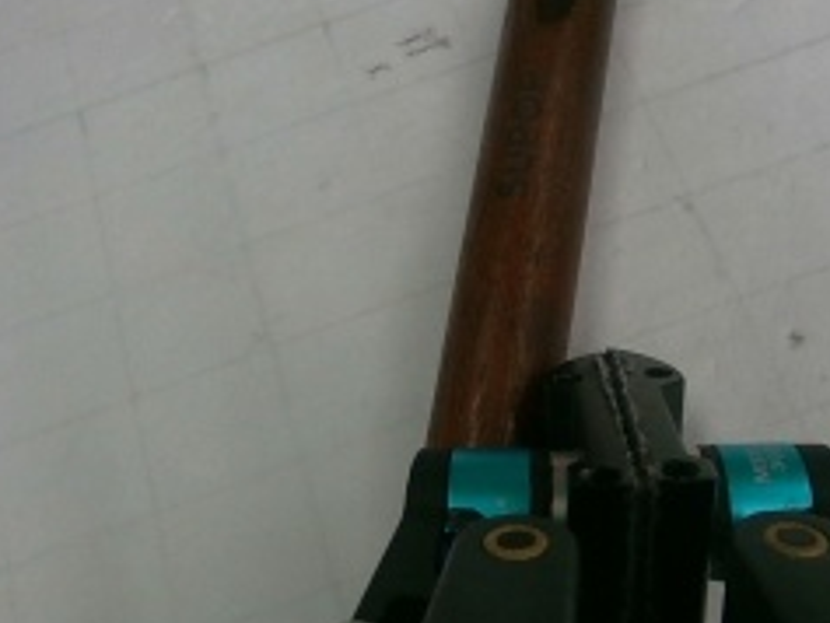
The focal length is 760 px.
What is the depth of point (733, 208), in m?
0.120
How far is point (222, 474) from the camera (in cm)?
11.6
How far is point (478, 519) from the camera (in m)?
0.072
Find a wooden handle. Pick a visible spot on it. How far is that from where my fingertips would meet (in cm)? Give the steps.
Where the fingertips would meet: pixel (588, 435), depth ~ 11.2 cm
Wooden handle: pixel (523, 218), depth ~ 9.4 cm
Forward = object depth - fingertip depth = 9.4 - 11.2 = -1.8 cm
Right of the fingertips ~ -0.9 cm
Down from the fingertips ~ -2.8 cm
Total distance = sqrt(forward**2 + right**2 + down**2) = sqrt((-1.8)**2 + (-0.9)**2 + (-2.8)**2) = 3.4 cm
